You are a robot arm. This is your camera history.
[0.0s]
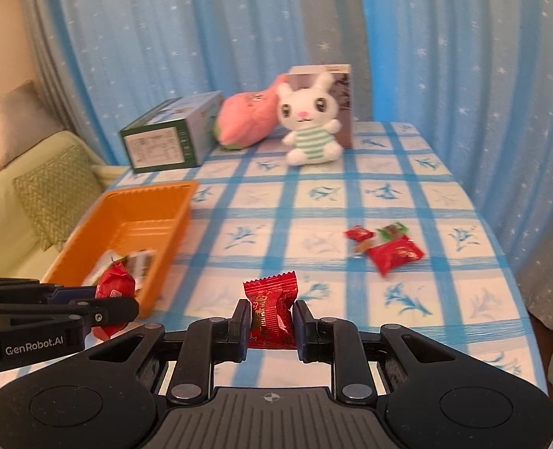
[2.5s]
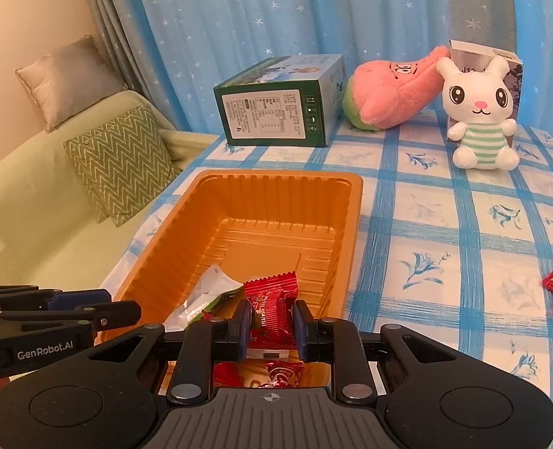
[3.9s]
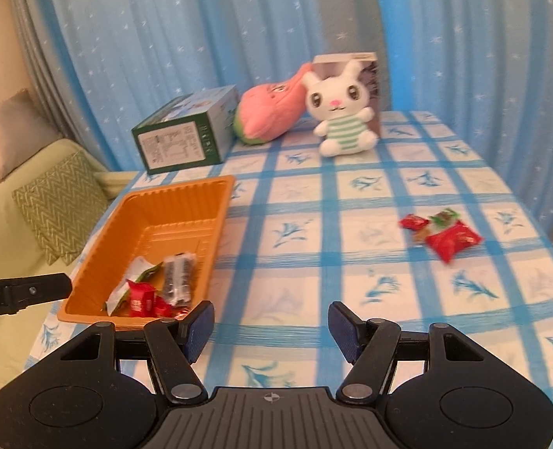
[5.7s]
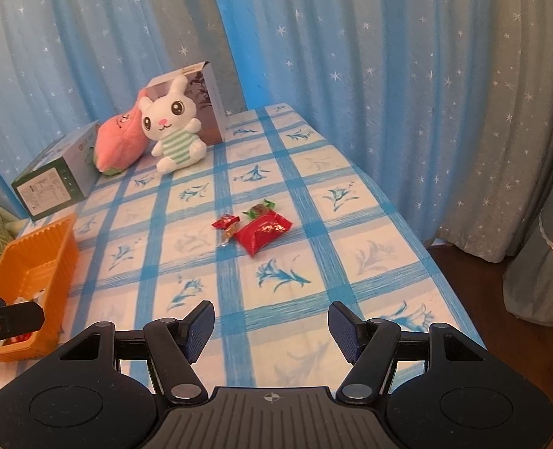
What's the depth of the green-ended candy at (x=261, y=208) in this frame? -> 42.4 cm
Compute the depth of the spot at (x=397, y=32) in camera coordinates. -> 61.6 cm
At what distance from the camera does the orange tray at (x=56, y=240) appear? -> 42.9 cm
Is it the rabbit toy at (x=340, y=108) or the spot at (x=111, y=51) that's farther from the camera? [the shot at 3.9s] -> The spot at (x=111, y=51)
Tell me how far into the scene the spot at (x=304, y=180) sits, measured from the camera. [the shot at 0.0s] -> 55.8 cm
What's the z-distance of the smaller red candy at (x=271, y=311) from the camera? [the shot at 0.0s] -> 13.3 cm
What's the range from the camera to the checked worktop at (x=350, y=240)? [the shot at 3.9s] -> 39.2 cm
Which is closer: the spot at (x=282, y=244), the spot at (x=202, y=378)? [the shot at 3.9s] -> The spot at (x=202, y=378)
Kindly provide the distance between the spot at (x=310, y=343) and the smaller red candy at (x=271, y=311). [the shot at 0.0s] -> 4.4 cm
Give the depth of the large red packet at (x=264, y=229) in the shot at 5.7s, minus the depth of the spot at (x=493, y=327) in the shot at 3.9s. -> 12.5 cm
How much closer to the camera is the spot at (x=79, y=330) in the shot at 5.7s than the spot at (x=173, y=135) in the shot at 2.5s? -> 87.2 cm
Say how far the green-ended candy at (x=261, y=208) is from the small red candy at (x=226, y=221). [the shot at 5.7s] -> 5.6 cm
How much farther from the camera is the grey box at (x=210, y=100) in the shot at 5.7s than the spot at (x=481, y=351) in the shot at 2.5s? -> 37.7 cm
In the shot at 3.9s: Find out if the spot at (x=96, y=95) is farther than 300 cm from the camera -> No
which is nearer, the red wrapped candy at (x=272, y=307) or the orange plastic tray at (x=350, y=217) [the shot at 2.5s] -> The red wrapped candy
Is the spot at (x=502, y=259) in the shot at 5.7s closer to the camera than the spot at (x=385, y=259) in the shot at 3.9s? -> No
